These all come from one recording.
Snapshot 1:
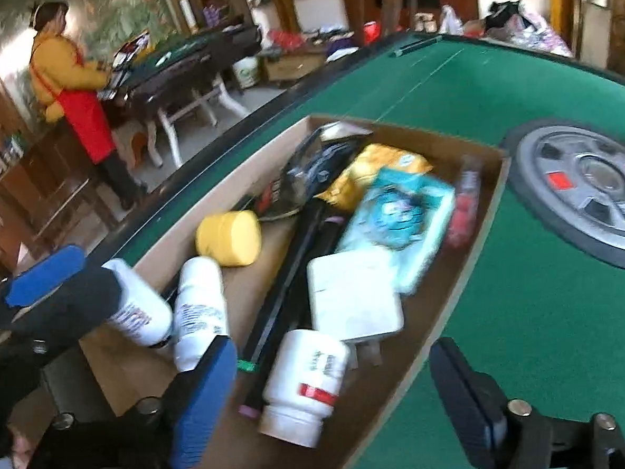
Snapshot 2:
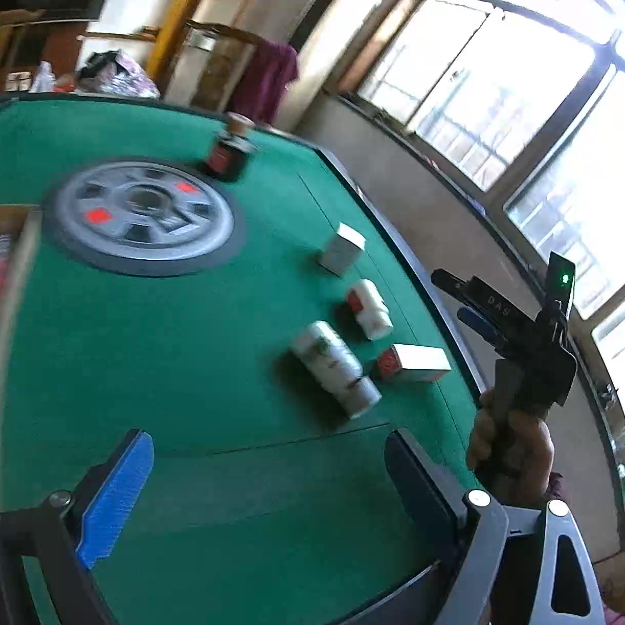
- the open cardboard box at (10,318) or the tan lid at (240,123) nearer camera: The open cardboard box
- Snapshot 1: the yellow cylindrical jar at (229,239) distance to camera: 21 centimeters
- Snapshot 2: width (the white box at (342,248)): 4 centimeters
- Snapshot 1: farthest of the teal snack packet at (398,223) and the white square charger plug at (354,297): The teal snack packet
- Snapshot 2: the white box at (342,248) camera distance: 34 centimeters
